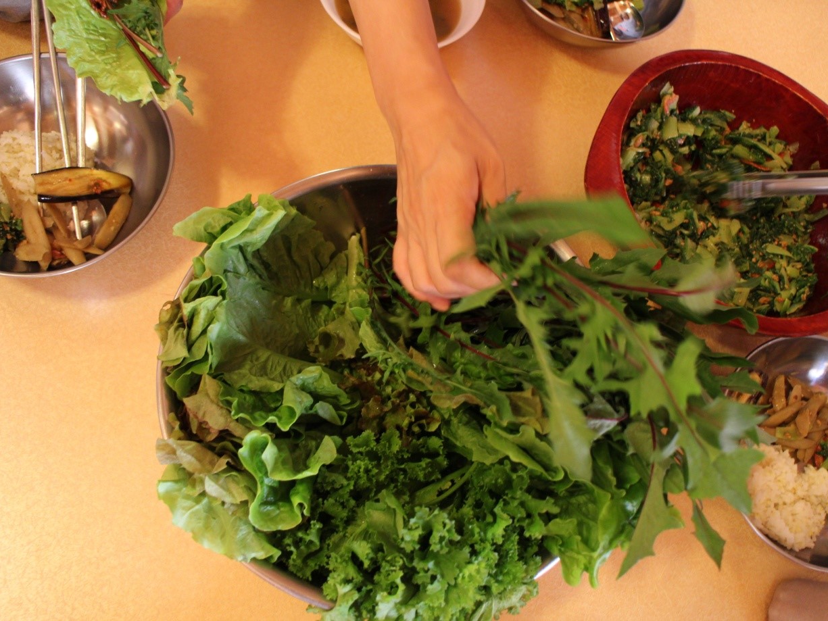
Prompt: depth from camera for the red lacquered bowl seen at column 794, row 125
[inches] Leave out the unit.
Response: 22.9

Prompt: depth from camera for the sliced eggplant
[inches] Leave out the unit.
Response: 19.4

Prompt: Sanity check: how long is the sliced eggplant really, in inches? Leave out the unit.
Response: 3.0

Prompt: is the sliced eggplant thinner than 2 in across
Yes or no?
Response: Yes.

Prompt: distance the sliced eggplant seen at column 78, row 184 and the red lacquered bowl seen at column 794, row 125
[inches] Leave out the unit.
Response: 24.9

